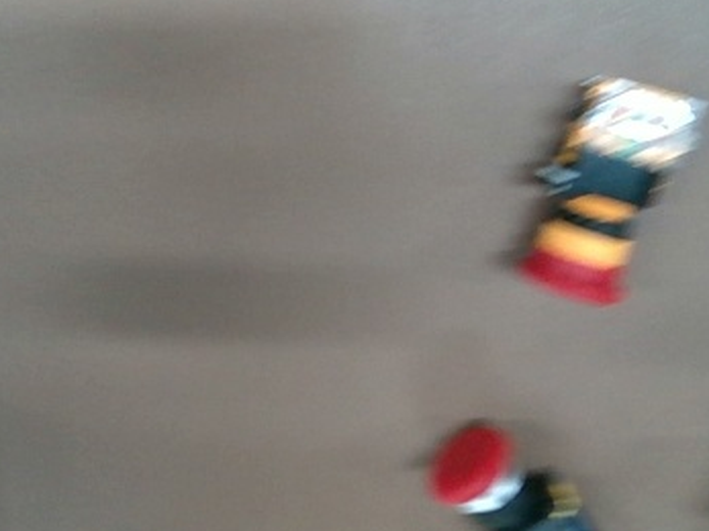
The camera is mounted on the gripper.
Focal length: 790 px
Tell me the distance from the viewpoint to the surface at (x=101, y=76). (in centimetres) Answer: around 30.4 cm
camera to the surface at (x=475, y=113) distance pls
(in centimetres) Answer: around 30.5 cm
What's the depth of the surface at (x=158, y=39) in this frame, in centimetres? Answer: around 29.9 cm
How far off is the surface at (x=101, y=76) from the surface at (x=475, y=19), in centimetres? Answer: around 14.5 cm
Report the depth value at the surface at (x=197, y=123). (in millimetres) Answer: around 309 mm
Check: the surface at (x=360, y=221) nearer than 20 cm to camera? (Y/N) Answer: N
